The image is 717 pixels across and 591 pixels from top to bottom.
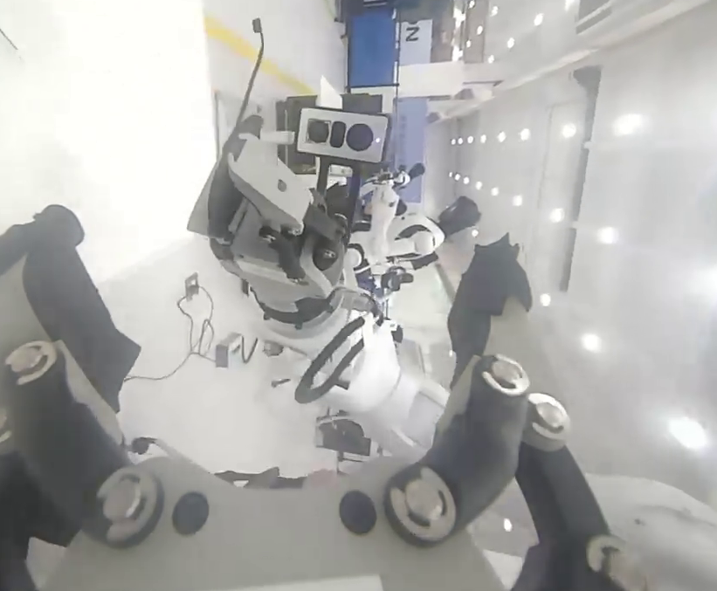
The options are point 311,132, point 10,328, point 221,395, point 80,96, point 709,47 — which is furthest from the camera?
point 709,47

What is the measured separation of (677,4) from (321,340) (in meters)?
5.948

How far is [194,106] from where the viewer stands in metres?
0.504

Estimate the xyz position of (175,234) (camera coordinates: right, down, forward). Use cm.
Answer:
(-25.7, -8.5, 49.9)

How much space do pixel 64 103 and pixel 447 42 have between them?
259.17 inches

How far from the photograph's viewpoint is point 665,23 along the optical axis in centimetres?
451.2

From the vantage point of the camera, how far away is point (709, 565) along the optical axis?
45.5 centimetres

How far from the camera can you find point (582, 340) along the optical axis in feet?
18.105

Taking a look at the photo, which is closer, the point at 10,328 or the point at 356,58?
the point at 10,328

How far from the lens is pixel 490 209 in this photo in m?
6.767

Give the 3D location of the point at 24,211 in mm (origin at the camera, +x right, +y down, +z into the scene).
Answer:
(-268, -65, 260)

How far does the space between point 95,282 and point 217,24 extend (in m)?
2.133

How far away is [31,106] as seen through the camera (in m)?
0.250

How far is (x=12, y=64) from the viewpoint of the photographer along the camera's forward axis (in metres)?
0.228

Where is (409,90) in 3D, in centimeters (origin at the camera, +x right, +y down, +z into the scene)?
(73.4, -314.9, 576.1)

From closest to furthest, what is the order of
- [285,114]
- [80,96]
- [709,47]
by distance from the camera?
1. [80,96]
2. [285,114]
3. [709,47]

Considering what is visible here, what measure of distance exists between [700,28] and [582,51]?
1.063 metres

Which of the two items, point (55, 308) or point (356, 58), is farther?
point (356, 58)

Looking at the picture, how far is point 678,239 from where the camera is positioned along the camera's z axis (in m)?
4.540

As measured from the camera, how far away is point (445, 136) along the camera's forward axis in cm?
661.3

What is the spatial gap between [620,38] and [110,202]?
6177 millimetres

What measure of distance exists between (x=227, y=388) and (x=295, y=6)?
3.243 m

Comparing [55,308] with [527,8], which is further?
[527,8]
